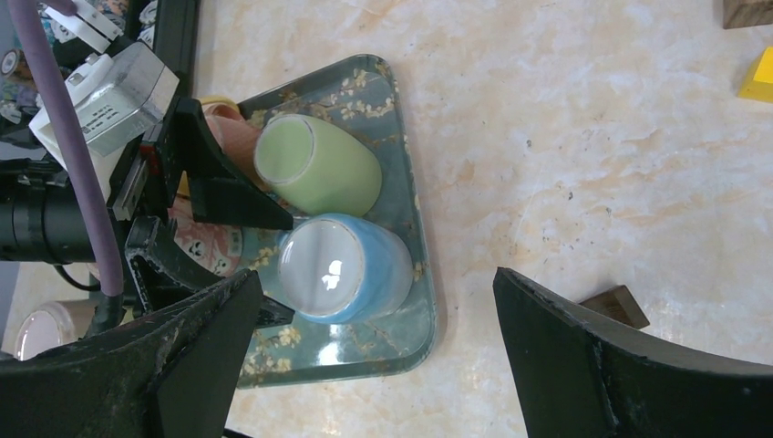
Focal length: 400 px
1. Which should be considered closer to the gripper's fingertips, the mug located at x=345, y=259 or the tray located at x=304, y=351?
1. the mug 2. the tray
1
2. With the mug as reference, choose right or left: where is the small brown block located at x=613, y=303 in the image?
1. right 2. left
1
3. Is advancing the gripper 4 inches too little to take its fingertips up to the small brown block located at x=613, y=303?
1. No 2. Yes
1
